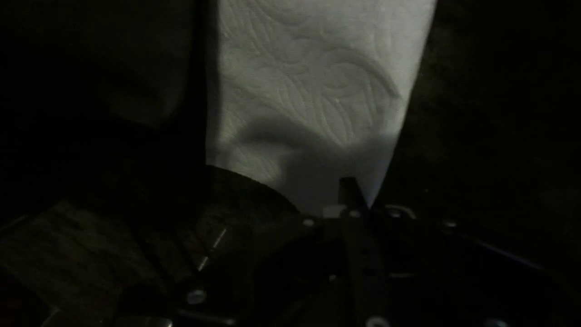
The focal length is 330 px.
(1) Please determine whether the surface at (440, 198) is closer to the camera than the surface at (441, 39). Yes or no?
Solution: No.
(2) Under 40cm from the camera, the surface at (438, 101)? Yes or no?
Solution: Yes.
(3) Find the depth of the surface at (227, 183). [centimeters] Tell me briefly.
Solution: The depth is 27.1cm.
